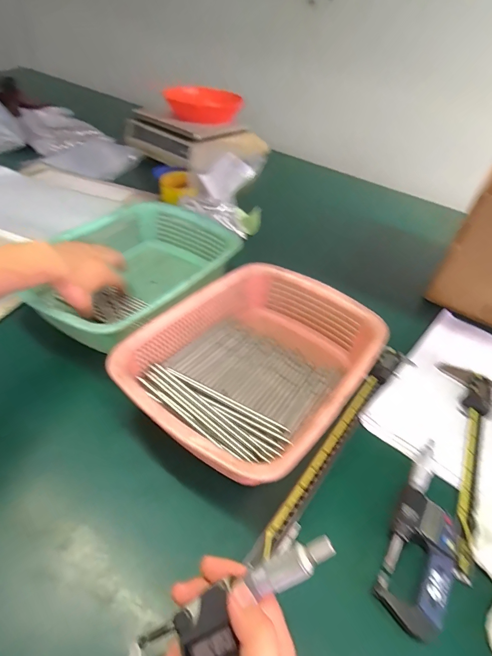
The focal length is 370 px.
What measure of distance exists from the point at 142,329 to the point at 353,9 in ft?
5.169

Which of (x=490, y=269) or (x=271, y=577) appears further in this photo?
(x=490, y=269)

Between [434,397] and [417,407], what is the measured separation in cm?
3.4

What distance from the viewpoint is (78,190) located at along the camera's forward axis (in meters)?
0.795

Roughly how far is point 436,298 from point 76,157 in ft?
2.858

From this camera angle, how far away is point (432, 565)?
0.325 meters

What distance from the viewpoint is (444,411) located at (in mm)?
468

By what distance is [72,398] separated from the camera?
1.453 feet

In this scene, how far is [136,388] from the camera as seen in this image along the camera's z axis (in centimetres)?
37.0

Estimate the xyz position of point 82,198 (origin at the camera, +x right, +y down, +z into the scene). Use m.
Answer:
(-0.354, -0.279, 0.807)

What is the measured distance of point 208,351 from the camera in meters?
0.483

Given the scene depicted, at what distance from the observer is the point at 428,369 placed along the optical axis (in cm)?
52.4

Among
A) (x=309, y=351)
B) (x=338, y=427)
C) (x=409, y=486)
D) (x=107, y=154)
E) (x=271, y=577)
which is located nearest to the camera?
(x=271, y=577)

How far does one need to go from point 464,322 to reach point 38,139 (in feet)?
3.374

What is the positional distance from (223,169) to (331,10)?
110.1cm

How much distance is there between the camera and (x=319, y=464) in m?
0.396

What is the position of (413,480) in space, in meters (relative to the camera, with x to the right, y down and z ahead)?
(0.171, 0.155, 0.382)

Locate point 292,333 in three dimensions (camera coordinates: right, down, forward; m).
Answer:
(0.068, 0.008, 0.551)

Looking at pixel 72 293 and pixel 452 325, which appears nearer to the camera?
pixel 72 293

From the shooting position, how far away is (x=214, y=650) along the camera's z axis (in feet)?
0.734

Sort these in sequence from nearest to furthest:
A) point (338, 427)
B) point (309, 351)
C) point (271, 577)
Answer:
point (271, 577), point (338, 427), point (309, 351)

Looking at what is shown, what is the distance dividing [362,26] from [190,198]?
1.216m

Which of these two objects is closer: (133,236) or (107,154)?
(133,236)
